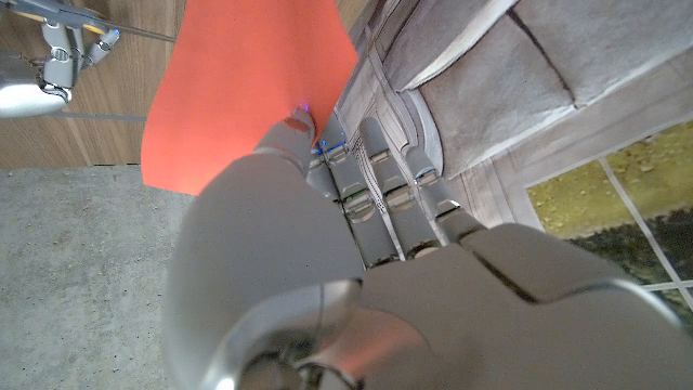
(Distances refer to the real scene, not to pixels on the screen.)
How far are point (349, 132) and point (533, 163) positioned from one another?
41.1 cm

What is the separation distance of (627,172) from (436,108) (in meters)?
0.255

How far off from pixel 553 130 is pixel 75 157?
1.023 metres

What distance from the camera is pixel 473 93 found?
0.382 meters

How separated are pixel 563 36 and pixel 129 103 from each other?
78.2 cm

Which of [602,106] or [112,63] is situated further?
[112,63]

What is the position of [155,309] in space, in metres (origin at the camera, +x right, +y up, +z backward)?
(-0.510, -0.273, -0.660)

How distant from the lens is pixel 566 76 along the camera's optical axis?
0.294 m

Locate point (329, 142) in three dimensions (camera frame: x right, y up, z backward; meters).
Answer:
(-0.006, 0.030, -0.133)

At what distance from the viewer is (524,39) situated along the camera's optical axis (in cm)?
31.8

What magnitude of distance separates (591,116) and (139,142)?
92.6cm

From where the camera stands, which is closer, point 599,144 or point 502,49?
point 599,144

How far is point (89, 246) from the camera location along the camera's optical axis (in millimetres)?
627

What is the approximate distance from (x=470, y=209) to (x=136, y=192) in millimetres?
886

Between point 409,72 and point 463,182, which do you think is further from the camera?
point 409,72

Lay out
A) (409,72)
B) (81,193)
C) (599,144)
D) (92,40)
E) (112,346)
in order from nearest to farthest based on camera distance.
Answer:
(599,144)
(92,40)
(409,72)
(112,346)
(81,193)

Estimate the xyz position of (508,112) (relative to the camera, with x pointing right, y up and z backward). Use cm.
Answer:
(24.2, 11.8, -34.8)

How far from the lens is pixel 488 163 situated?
0.372m

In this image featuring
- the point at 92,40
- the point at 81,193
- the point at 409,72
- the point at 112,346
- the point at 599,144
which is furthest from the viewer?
the point at 81,193

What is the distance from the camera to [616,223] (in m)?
0.253

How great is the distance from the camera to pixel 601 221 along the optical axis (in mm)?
263

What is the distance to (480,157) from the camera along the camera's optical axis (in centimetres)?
38.5

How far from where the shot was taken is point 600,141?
0.883 ft
